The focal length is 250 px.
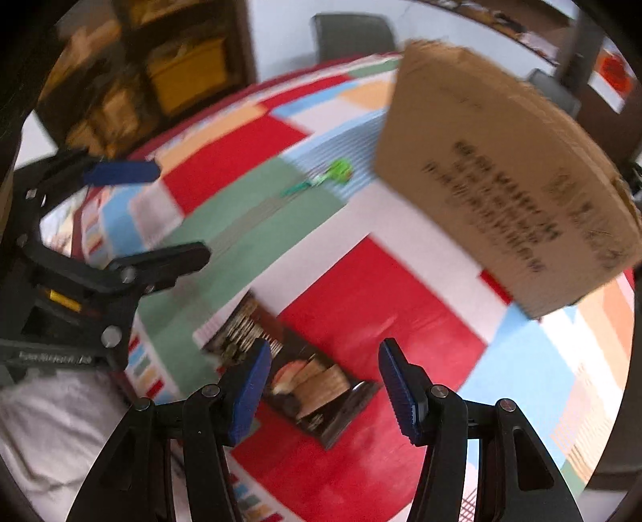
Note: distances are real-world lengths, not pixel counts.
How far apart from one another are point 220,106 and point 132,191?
0.656 ft

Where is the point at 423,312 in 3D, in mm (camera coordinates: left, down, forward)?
(-80, 29, 186)

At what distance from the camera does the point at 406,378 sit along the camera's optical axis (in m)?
0.085

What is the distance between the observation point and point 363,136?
0.271 metres

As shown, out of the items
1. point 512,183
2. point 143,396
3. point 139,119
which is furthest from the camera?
point 139,119

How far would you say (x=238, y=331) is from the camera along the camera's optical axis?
0.164 m

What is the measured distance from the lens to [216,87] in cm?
77.0

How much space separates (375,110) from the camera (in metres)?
0.301

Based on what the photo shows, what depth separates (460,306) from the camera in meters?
0.188

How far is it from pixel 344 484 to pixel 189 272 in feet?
0.575

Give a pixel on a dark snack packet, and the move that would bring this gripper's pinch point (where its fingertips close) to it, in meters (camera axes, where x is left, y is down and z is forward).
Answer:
[311, 381], offset (0.010, 0.032, 0.023)

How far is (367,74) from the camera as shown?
14.32 inches

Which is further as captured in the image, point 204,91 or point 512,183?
point 204,91

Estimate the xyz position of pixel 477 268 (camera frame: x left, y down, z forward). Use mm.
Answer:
(-145, -8, 202)

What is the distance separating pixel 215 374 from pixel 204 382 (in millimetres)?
13

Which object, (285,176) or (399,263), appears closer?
(399,263)

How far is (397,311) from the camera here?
18.7 centimetres

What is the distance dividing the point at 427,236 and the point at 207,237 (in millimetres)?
205
